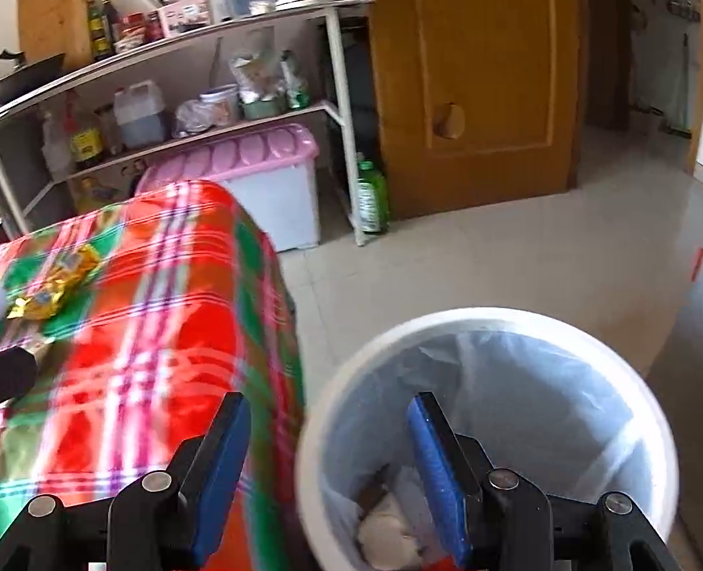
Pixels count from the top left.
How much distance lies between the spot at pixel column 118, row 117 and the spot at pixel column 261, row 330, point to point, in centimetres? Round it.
roughly 114 cm
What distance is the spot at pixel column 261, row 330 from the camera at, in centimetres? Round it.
Maybe 34 cm.
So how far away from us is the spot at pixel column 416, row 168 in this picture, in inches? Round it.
Roughly 49 in.
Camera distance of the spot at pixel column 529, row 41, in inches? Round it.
Roughly 41 in.
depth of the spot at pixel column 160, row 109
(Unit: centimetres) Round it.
I'd estimate 110 cm.
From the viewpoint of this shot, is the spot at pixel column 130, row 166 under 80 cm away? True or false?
False.
